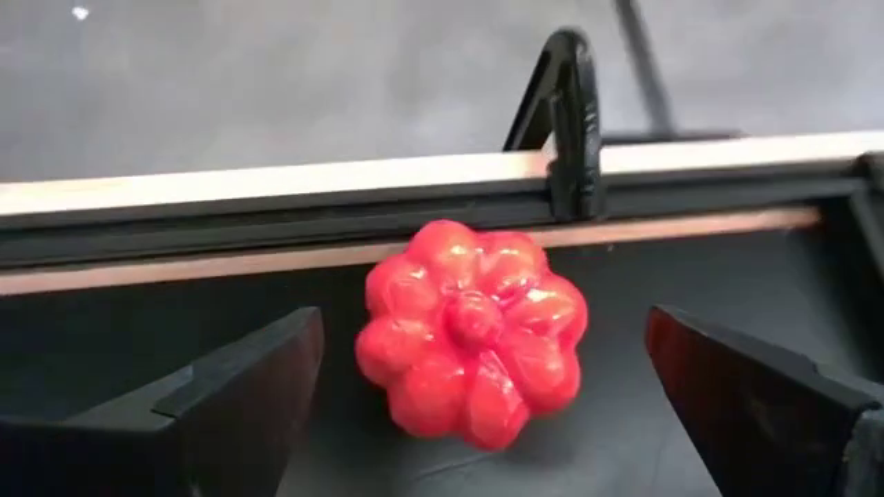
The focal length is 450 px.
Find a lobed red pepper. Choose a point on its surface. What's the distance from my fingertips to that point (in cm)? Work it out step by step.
Where the fingertips would meet: pixel (493, 325), depth: about 10.9 cm
Lobed red pepper: pixel (467, 338), depth: about 14.1 cm
Ahead = object depth - fingertip depth = 14.1 - 10.9 = 3.2 cm
Right of the fingertips: about -0.5 cm
Down from the fingertips: about 1.0 cm
Straight-line distance = sqrt(ahead^2 + right^2 + down^2) = sqrt(3.2^2 + (-0.5)^2 + 1.0^2) = 3.4 cm
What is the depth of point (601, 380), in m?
0.199
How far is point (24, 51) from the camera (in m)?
1.158
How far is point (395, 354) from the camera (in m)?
0.146
